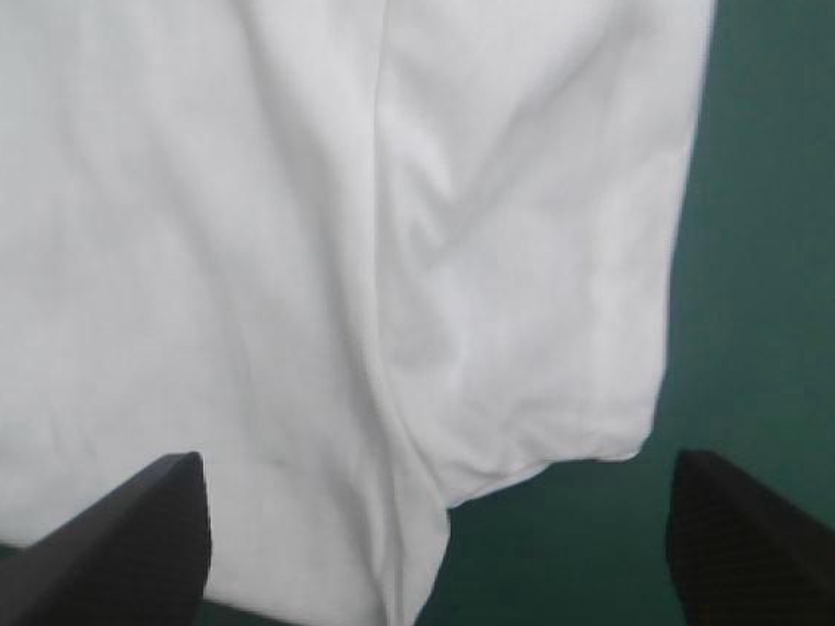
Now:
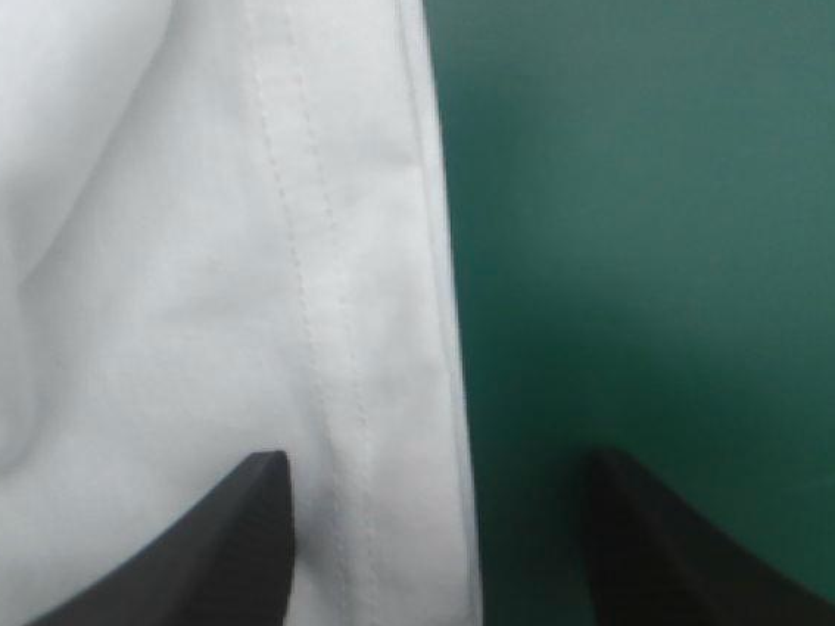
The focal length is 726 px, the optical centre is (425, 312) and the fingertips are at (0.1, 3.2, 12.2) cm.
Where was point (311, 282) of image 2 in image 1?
[607, 202]
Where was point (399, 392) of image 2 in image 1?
[639, 269]
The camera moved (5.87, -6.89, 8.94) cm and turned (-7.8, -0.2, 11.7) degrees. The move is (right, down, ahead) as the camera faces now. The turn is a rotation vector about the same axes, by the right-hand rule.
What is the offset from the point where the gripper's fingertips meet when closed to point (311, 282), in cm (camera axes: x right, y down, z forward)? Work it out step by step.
Same point in image 1: (607, 202)
Lens distortion: small
With the camera's turn undone = (607, 202) rotated by (7.8, 0.2, -11.7) degrees = (579, 62)
Disparity in x = 579 - 311 = 268 px
Pixels from centre = 579 - 425 = 154 px
Depth = (focal length * move right - pixels from centre * move ahead) / disparity = (726 * 5.87 - 154 * 8.94) / 268 = (4261.62 - 1376.76) / 268 = 2884.86 / 268 = 10.8 cm
Right of the camera = (x - centre x) * depth / focal length = (311 - 425) * 10.8 / 726 = -1.7 cm
Down from the camera = (y - centre y) * depth / focal length = (282 - 312) * 10.8 / 726 = -0.4 cm
Offset = (right, down, depth) - fingertips = (-1.7, -0.4, 10.8) - (0.1, 3.2, 12.2) = (-1.8, -3.6, -1.4) cm
Would closing now pinch that exact spot? no
